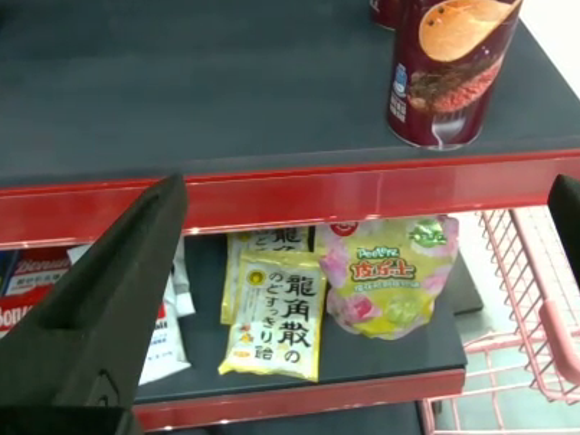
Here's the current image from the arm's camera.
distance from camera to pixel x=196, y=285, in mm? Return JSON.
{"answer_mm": 722}
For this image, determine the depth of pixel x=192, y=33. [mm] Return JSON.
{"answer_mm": 410}
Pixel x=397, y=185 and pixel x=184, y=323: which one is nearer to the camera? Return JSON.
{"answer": "pixel x=397, y=185"}
